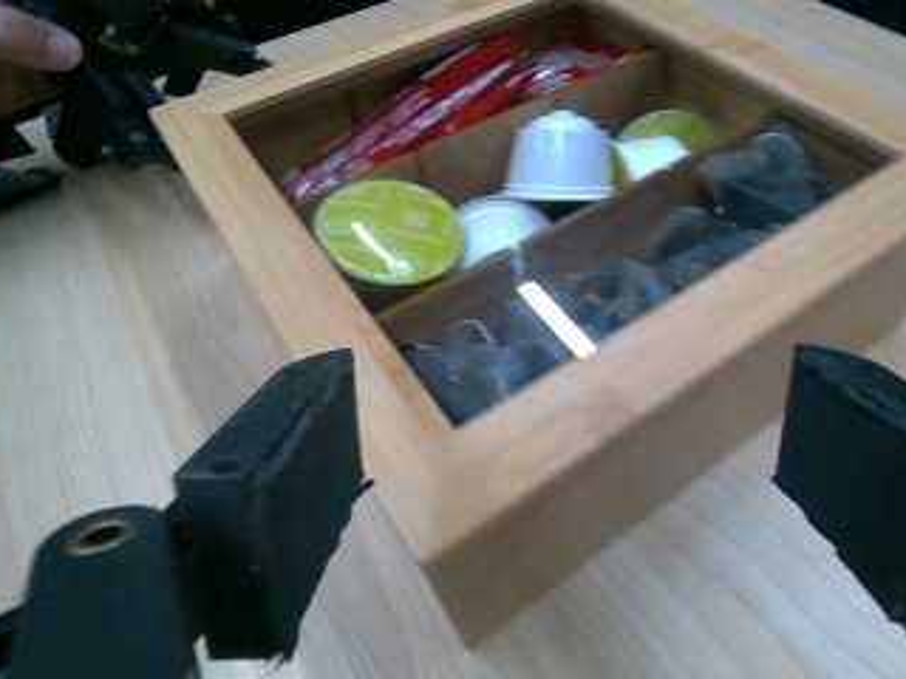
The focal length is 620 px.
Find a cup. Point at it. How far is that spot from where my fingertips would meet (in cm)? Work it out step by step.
Where the fingertips would meet: at (568, 375), depth: about 11.2 cm
Cup: at (559, 165), depth: about 24.5 cm
Forward = object depth - fingertip depth = 24.5 - 11.2 = 13.3 cm
Right of the fingertips: about 0.7 cm
Down from the fingertips: about -7.6 cm
Total distance = sqrt(forward^2 + right^2 + down^2) = sqrt(13.3^2 + 0.7^2 + (-7.6)^2) = 15.3 cm
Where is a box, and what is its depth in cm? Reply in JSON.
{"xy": [511, 488], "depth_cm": 14.2}
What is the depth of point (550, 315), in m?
0.207
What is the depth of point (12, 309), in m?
0.307
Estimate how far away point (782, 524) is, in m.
0.220
